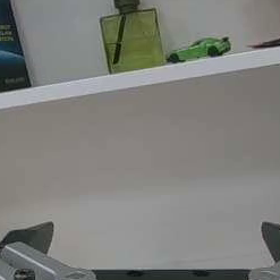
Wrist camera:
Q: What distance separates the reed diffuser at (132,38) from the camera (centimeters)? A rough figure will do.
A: 70 centimeters.
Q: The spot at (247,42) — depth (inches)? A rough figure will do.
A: 27 inches.
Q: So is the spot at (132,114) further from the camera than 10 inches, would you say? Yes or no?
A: Yes.
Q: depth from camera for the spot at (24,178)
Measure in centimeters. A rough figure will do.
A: 80 centimeters.
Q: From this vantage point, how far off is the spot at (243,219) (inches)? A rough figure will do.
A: 30 inches.
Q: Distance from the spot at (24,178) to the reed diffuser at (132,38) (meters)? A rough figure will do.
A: 0.32 meters.
